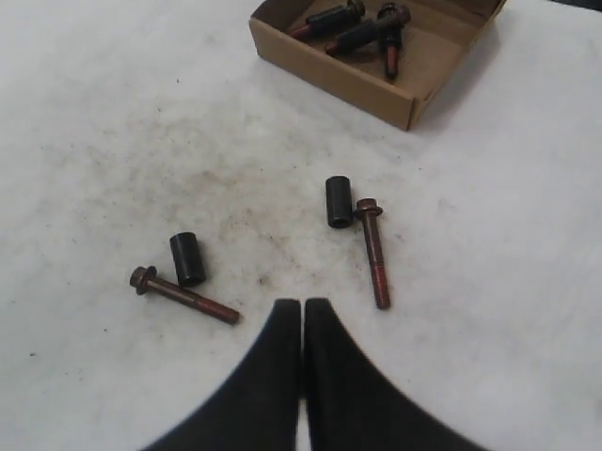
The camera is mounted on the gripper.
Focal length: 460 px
Question: From where the camera stands, is the point at (x=181, y=311) or the point at (x=270, y=28) closer?
Answer: point at (x=181, y=311)

Question: For this photo, is the point at (x=559, y=194) or the point at (x=135, y=412) closer to the camera?
Answer: point at (x=135, y=412)

Question: Checking: how far is the point at (x=156, y=156) from my camera right now (mm)? No need to be exact. Just the number.
Answer: 361

Question: What distance is the point at (x=357, y=232) from the camera at (mm)? No need to be exact. Just the number.
Answer: 323

Question: Find the depth of the point at (x=52, y=195). Use mm. No need to be exact. Just the number.
Answer: 350

Question: In the actual world, the point at (x=156, y=156) is how far from the point at (x=135, y=412) (mm)? No need to be exact. Just the number.
Answer: 183

